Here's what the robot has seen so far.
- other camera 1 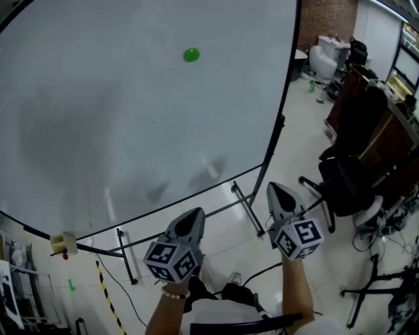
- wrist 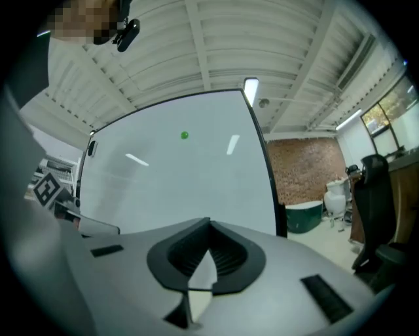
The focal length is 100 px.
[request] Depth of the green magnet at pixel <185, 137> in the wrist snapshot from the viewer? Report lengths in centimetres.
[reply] Roughly 39.6cm.
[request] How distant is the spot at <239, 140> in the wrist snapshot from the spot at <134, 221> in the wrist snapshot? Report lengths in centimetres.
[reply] ~54.3cm
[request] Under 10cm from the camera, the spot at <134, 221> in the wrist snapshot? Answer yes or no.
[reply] no
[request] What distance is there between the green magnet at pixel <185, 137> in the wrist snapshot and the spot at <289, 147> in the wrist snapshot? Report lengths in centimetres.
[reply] Around 336.5cm.
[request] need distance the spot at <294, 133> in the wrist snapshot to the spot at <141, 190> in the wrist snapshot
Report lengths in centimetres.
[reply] I get 397.7cm.
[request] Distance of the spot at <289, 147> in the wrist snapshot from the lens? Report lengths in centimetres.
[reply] Approximately 252.5cm.
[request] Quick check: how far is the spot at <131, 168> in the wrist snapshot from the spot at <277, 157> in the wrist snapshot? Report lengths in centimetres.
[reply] roughly 313.6cm
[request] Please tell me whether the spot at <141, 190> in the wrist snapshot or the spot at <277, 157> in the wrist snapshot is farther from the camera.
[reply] My answer is the spot at <277, 157> in the wrist snapshot.
